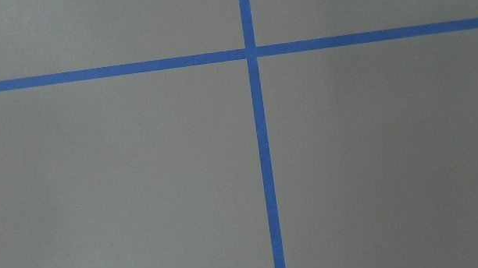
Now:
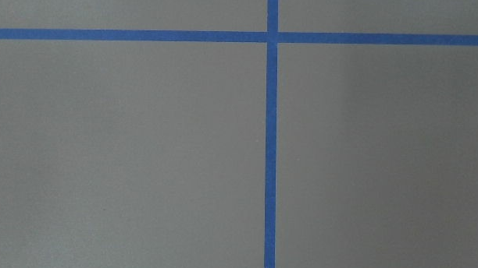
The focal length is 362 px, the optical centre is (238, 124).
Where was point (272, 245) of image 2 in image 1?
[280, 256]
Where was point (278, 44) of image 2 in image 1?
[258, 58]
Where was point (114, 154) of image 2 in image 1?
[113, 188]
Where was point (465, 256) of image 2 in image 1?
[475, 240]
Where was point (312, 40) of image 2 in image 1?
[290, 49]
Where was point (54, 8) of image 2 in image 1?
[37, 56]
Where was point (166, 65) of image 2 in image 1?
[152, 94]
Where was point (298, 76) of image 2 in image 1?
[282, 87]
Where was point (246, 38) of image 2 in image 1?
[226, 57]
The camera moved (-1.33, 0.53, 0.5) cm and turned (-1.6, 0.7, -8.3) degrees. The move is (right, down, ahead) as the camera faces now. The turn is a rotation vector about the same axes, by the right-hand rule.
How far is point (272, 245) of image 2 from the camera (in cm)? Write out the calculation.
In image 1: (280, 256)
Lens distortion: small
Corrected for the turn = (280, 256) rotated by (1.6, -0.7, 8.3) degrees = (257, 249)
Shift in x = 257 − 272 = -15 px
Pixels from centre = 257 − 238 = 19 px
Depth = (focal length × move right − pixels from centre × move ahead) ÷ shift = (362 × (-1.33) − 19 × 0.5) ÷ (-15) = (-481.46 − 9.5) ÷ (-15) = -490.96 ÷ (-15) = 32.7 cm
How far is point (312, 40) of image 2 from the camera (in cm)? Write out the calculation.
In image 1: (290, 49)
Lens distortion: small
Corrected for the turn = (290, 49) rotated by (1.6, -0.7, 8.3) degrees = (297, 47)
Shift in x = 297 − 312 = -15 px
Pixels from centre = 297 − 238 = 59 px
Depth = (focal length × move right − pixels from centre × move ahead) ÷ shift = (362 × (-1.33) − 59 × 0.5) ÷ (-15) = (-481.46 − 29.5) ÷ (-15) = -510.96 ÷ (-15) = 34.1 cm
